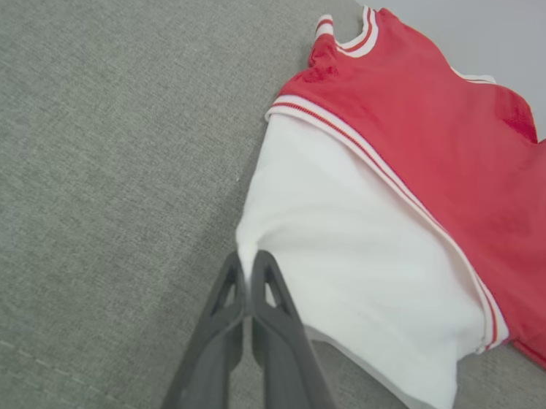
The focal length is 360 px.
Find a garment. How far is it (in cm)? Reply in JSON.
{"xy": [435, 126], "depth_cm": 21.3}
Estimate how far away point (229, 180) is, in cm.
15.2
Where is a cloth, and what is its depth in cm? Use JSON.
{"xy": [386, 294], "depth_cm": 14.4}
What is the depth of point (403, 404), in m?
0.145
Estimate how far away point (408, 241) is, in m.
0.158
